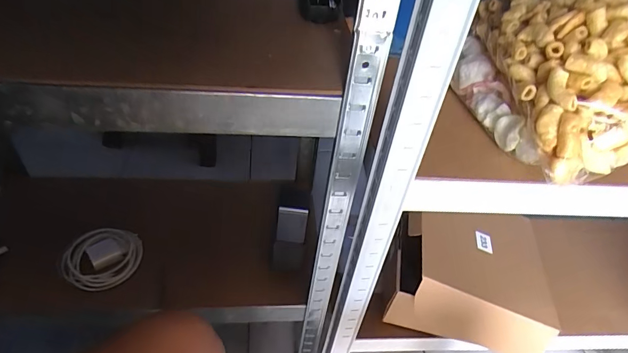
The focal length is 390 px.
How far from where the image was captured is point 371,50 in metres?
0.352

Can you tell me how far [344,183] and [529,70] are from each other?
240mm

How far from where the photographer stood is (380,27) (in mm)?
336

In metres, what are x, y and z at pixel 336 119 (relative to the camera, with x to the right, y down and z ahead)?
(0.022, -0.058, 0.398)

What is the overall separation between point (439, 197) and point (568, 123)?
0.482ft

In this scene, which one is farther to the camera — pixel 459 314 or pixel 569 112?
pixel 459 314

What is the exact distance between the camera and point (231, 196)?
2.770 feet

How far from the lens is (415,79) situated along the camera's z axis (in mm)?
343

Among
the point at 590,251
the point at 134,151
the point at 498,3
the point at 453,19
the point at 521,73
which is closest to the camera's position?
the point at 453,19

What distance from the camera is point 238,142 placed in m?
1.222

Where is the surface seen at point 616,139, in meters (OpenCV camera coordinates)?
(0.297, -0.036, 0.386)

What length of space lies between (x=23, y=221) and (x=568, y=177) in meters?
0.971

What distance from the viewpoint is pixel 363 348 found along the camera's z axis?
2.345 ft

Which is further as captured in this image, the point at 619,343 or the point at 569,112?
the point at 619,343

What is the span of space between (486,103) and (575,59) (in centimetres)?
11.2

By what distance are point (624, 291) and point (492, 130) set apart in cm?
65.0

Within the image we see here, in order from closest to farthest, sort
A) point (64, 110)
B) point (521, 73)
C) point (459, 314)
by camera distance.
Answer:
point (64, 110), point (521, 73), point (459, 314)

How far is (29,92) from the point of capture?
35.3 centimetres

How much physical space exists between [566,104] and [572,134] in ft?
0.097

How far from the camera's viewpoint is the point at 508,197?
0.458 m

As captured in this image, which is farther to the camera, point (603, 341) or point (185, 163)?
point (185, 163)

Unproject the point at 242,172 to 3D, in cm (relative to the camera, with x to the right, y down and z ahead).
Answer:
(-24.0, -1.3, 132.4)

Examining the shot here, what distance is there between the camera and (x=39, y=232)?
32.96 inches
